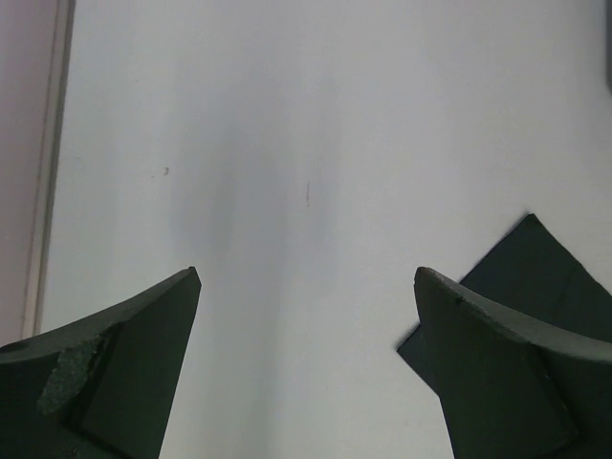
Find the depth of pixel 190,87. Answer: 14.3 inches
the depth at pixel 574,133? Answer: 15.1 inches
Please give distance of pixel 50,143 from pixel 372,163. Answer: 12.3 inches
How far into the scene is pixel 416,422, counting from the camera? Answer: 14.4 inches
Guess how far pixel 522,403 is from the lens. Answer: 3.0 inches
What's the camera depth reading for pixel 372,163? Answer: 14.6 inches
